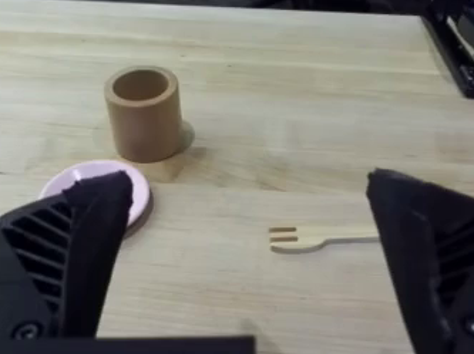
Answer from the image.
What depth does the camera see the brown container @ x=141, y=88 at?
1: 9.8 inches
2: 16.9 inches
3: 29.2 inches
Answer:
2
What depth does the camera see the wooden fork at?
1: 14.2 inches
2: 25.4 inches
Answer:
1
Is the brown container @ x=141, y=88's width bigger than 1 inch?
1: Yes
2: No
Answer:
1
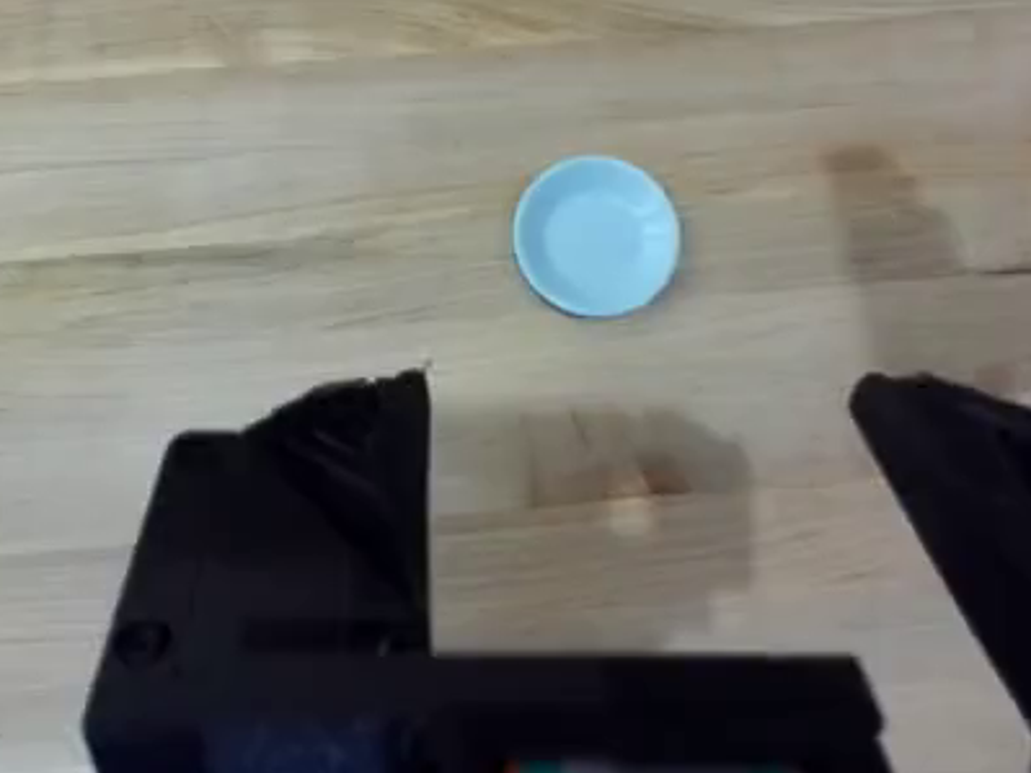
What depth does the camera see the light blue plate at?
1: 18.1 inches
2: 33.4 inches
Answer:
1
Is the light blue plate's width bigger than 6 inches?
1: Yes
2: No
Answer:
2
